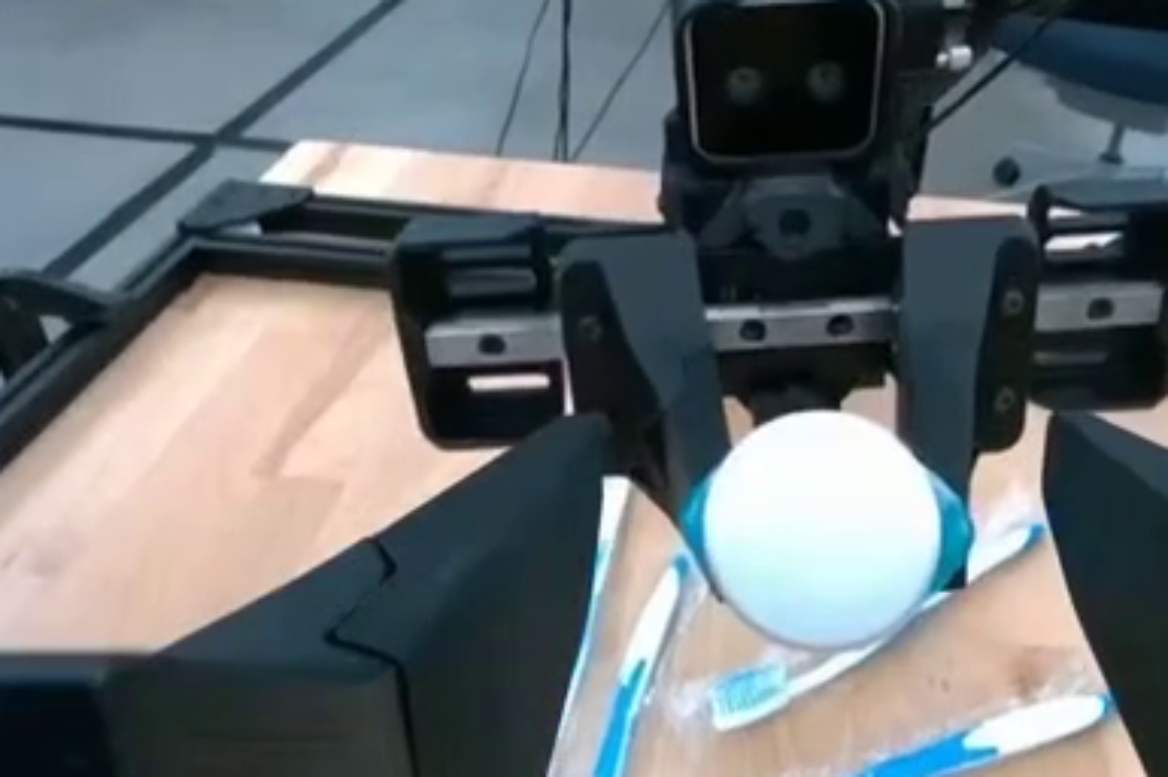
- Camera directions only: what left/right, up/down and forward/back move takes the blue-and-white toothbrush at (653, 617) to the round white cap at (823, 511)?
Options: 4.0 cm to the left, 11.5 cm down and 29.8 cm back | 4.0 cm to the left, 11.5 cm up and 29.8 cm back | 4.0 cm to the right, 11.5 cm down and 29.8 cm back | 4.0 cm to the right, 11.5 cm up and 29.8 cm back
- 4.0 cm to the right, 11.5 cm up and 29.8 cm back
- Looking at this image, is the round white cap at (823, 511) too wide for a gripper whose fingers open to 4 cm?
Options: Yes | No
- No
